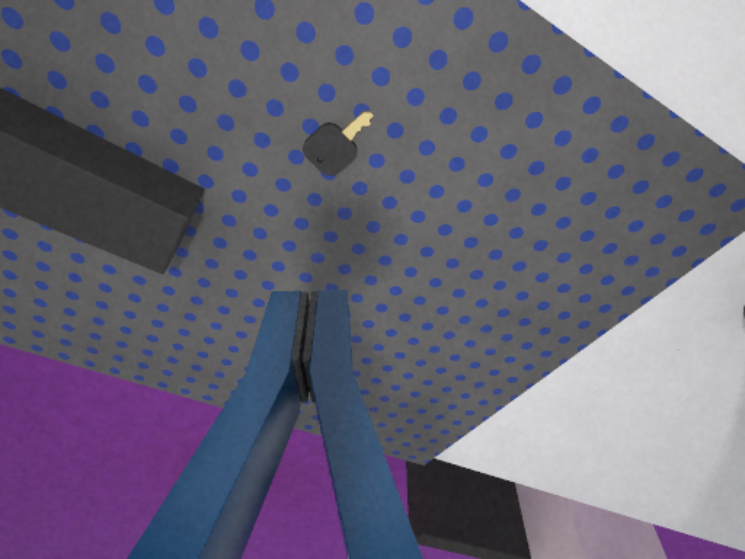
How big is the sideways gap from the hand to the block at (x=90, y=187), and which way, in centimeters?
13.7cm to the left
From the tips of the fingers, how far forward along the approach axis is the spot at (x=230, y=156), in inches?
6.3in
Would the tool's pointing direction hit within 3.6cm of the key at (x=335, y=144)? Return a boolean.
true
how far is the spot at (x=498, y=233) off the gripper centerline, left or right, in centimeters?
10.7cm to the right
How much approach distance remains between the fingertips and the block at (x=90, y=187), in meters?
0.125m
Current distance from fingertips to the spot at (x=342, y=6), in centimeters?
16.6cm
